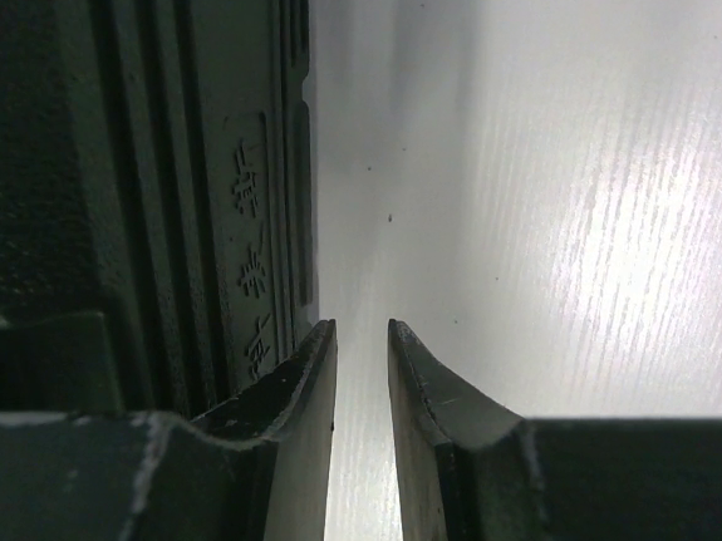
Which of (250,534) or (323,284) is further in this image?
(323,284)

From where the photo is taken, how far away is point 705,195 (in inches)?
6.59

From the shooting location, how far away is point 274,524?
2.36 inches

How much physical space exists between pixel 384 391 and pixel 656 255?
129 mm

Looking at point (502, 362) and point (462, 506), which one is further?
point (502, 362)

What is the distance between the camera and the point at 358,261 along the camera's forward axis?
215 millimetres

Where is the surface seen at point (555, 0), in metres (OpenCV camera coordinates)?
(0.064, -0.089, 0.161)

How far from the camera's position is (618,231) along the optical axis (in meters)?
0.180

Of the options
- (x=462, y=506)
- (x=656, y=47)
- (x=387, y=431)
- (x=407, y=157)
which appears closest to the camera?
(x=462, y=506)

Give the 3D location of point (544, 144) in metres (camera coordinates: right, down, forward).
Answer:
(0.066, -0.045, 0.177)

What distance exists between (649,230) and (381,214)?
3.98 inches

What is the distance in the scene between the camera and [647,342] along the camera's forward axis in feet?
0.624

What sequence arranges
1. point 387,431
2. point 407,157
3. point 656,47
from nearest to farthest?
point 656,47
point 407,157
point 387,431

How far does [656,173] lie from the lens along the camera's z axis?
17.0 cm

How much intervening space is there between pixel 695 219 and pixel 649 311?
0.038 meters

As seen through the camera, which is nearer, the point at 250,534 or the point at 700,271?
the point at 250,534

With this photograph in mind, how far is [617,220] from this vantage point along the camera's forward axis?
17.8 centimetres

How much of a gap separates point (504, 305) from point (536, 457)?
177 mm

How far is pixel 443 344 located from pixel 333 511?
12.8 cm

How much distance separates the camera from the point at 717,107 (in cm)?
15.8

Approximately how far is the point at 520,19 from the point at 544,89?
2.5cm

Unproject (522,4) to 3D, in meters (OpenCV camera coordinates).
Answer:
(0.054, -0.090, 0.164)

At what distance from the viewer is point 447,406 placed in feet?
0.270
